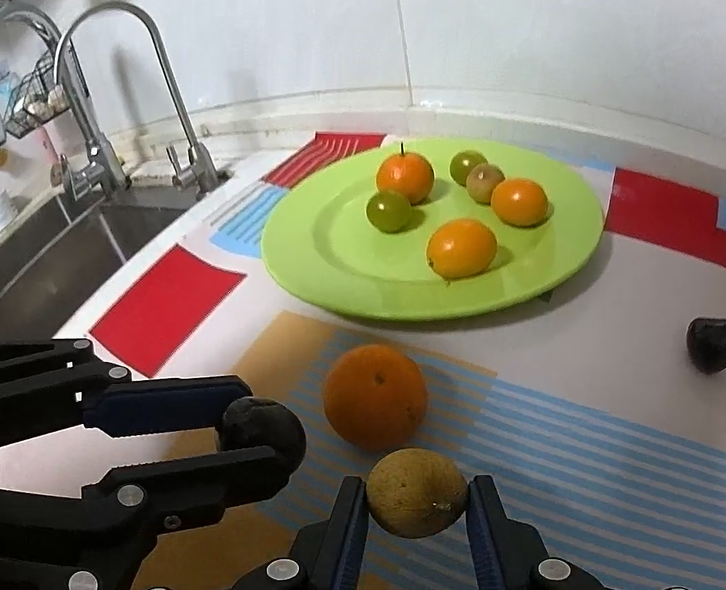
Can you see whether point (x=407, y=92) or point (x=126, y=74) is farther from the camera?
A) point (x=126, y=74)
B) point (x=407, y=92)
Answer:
A) point (x=126, y=74)
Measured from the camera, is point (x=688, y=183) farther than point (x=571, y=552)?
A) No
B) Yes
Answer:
B) Yes
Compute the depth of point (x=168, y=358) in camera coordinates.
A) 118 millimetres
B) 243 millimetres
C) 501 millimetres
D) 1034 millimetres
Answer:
B) 243 millimetres
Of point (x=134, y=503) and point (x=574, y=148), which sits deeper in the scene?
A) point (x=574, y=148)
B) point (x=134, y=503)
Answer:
A) point (x=574, y=148)
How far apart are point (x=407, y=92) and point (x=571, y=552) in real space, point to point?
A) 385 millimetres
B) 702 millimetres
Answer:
A) 385 millimetres
